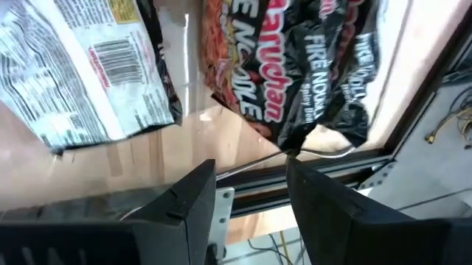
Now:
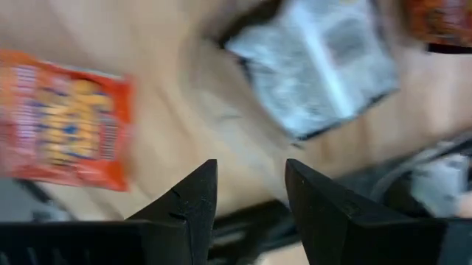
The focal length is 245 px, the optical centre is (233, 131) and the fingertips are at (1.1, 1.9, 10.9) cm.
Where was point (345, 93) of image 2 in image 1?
[115, 113]
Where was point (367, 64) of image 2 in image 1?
[143, 92]
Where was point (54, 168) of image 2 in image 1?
out of view
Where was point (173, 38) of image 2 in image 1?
out of view
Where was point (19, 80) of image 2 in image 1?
out of view
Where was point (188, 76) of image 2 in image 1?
out of view
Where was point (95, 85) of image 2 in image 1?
out of view
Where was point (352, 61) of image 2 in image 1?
[125, 83]
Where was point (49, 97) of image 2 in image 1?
out of view
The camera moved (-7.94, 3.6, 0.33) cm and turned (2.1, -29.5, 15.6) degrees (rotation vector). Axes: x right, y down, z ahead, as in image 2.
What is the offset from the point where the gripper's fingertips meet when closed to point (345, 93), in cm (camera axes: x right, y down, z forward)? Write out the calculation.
Same point in image 1: (115, 113)
Lens distortion: small
With the camera's turn undone = (115, 113) rotated by (-2.1, 29.5, -15.6) degrees = (249, 136)
Shift in x = 249 - 345 = -96 px
Pixels from centre = 249 - 233 = 16 px
Depth = (focal length * move right - pixels from centre * move ahead) / shift = (245 * (-7.94) - 16 * 0.33) / (-96) = (-1945.3 - 5.28) / (-96) = -1950.58 / (-96) = 20.3 cm
Right of the camera = (x - centre x) * depth / focal length = (345 - 233) * 20.3 / 245 = 9.3 cm
Down from the camera = (y - centre y) * depth / focal length = (93 - 131) * 20.3 / 245 = -3.1 cm
Offset = (right, down, depth) - fingertips = (9.3, -3.1, 20.3) - (1.1, 1.9, 10.9) = (8.2, -5.0, 9.4) cm
Would closing now pinch that exact spot? no
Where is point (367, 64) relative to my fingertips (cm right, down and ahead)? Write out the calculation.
Same point in image 1: (143, 92)
Lens distortion: small
With the camera's turn undone = (143, 92) rotated by (-2.1, 29.5, -15.6) degrees = (266, 110)
Shift in x = 266 - 367 = -101 px
Pixels from centre = 266 - 233 = 33 px
Depth = (focal length * move right - pixels from centre * move ahead) / shift = (245 * (-7.94) - 33 * 0.33) / (-101) = (-1945.3 - 10.89) / (-101) = -1956.19 / (-101) = 19.4 cm
Right of the camera = (x - centre x) * depth / focal length = (367 - 233) * 19.4 / 245 = 10.6 cm
Down from the camera = (y - centre y) * depth / focal length = (64 - 131) * 19.4 / 245 = -5.3 cm
Offset = (right, down, depth) - fingertips = (10.6, -5.3, 19.4) - (1.1, 1.9, 10.9) = (9.5, -7.2, 8.5) cm
Would closing now pinch that exact spot? no
